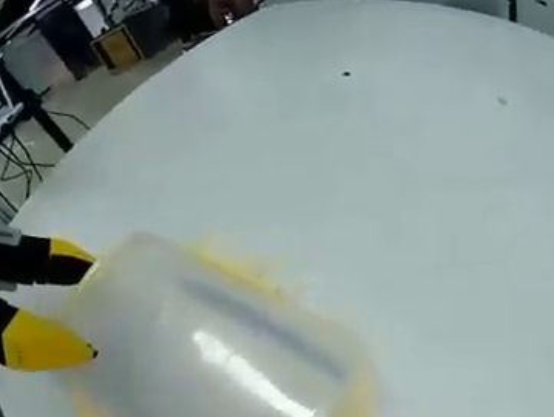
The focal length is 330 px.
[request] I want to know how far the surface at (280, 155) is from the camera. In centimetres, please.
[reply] Roughly 33.0 cm.
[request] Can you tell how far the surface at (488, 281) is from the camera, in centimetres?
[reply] About 18.7 cm.
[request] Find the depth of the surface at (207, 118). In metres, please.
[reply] Roughly 0.439 m from the viewpoint.
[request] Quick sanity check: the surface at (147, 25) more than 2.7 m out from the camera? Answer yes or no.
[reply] Yes.
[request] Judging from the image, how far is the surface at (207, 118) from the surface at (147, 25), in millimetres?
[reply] About 4478 mm, straight-line.
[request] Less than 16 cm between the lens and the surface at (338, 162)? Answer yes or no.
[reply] No.
